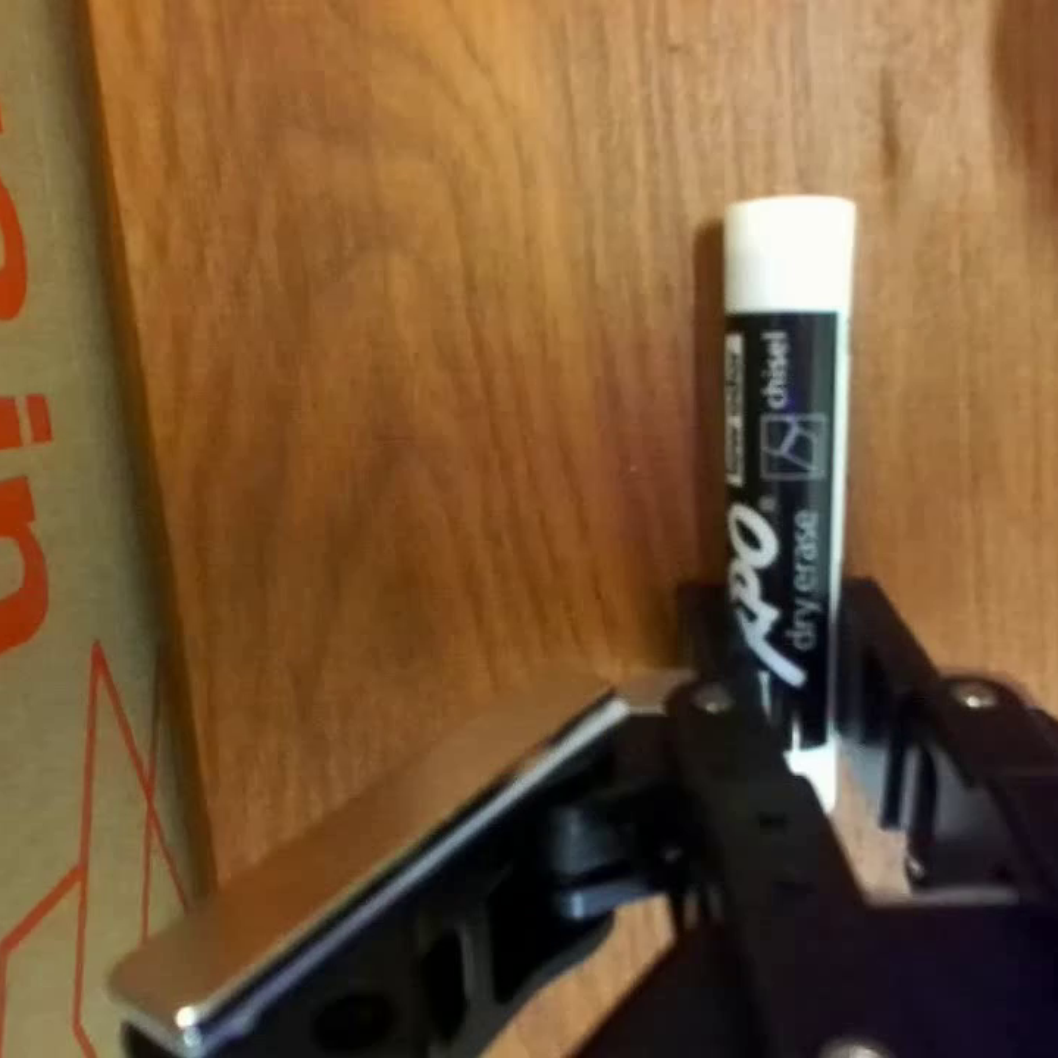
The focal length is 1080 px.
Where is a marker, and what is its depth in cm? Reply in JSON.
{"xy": [786, 232], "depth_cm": 14.6}
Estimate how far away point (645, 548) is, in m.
0.174
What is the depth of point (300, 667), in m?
0.177
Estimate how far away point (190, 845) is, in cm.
18.8
